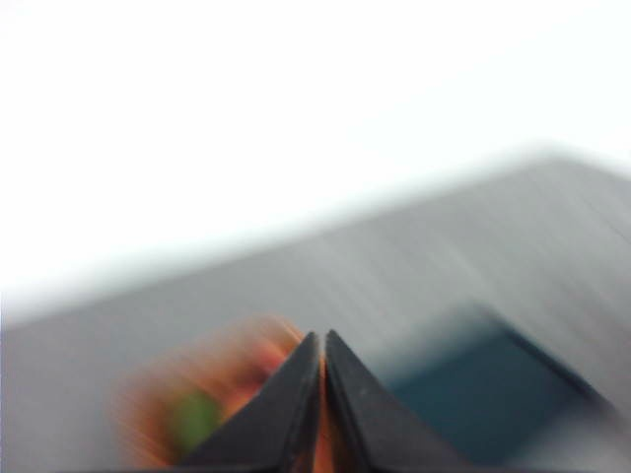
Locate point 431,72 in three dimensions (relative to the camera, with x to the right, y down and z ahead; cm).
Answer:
(20.5, -31.2, 85.1)

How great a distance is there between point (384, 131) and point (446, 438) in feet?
1.887

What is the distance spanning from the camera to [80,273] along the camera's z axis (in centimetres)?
66.4

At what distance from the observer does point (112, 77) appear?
22.52 inches

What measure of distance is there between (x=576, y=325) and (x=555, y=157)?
1.840 feet

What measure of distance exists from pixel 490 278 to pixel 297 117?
39.8 centimetres

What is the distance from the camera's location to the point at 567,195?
87.5cm

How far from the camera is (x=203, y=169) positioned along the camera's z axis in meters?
0.697

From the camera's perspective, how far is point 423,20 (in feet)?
2.585

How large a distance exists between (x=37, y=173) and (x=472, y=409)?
0.595 m

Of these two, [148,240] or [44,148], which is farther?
[148,240]

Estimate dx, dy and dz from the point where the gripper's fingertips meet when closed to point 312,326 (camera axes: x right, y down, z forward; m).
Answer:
(-0.015, 0.087, 0.460)

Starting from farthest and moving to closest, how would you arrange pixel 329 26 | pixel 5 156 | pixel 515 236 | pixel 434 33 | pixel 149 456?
pixel 434 33 → pixel 515 236 → pixel 329 26 → pixel 5 156 → pixel 149 456

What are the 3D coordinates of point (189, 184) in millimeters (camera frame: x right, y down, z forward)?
(-207, -81, 696)

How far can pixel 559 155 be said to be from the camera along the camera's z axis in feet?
3.382

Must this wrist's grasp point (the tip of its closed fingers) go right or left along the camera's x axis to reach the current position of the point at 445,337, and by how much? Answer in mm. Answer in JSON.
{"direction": "right", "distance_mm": 153}

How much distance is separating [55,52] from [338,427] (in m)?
0.598

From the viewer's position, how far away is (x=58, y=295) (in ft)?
2.088

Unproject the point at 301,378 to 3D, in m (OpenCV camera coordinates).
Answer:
(-0.005, 0.030, 0.094)

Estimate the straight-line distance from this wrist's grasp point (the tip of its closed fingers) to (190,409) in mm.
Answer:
327

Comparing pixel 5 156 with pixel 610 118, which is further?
pixel 610 118

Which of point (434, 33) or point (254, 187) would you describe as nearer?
point (254, 187)

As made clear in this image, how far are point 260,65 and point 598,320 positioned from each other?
58.9cm

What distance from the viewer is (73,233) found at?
2.073 ft

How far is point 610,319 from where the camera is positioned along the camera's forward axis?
593 mm

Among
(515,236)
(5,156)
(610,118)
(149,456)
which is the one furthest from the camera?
(610,118)

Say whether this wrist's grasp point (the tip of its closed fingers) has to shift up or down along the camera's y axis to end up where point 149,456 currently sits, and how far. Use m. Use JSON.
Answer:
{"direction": "down", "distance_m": 0.153}
